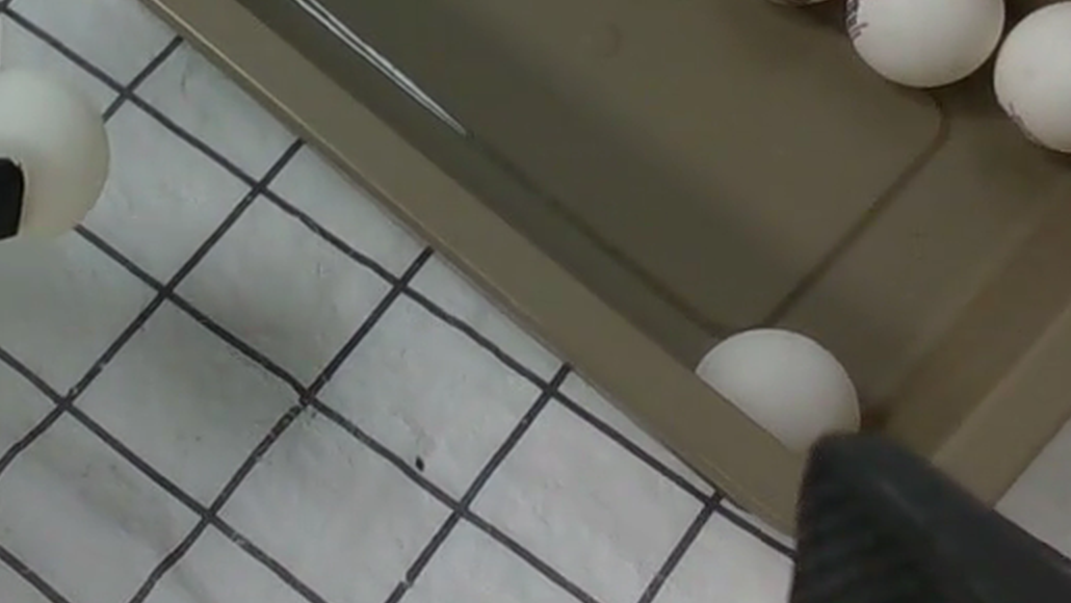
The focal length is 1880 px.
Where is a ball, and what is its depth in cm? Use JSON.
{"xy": [922, 5], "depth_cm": 49.9}
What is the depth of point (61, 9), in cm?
53.6
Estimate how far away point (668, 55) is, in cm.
53.3
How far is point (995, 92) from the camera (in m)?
0.513
